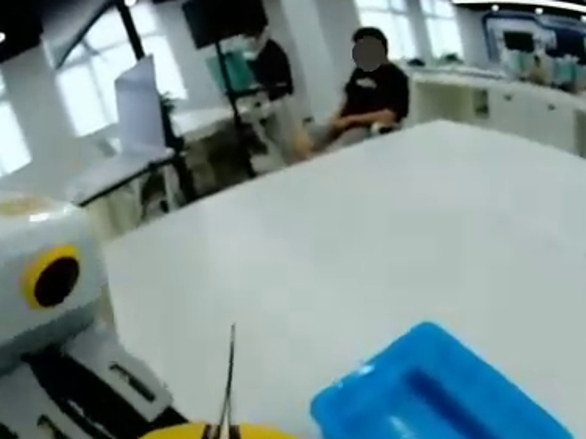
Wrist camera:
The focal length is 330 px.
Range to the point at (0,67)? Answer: 7.5ft
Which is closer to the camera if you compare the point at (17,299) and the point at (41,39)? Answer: the point at (17,299)
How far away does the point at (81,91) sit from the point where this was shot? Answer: 9.5ft
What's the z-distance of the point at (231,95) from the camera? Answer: 5.5ft
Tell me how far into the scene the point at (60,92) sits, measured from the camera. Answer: 9.1ft
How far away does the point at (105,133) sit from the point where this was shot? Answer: 10.4ft
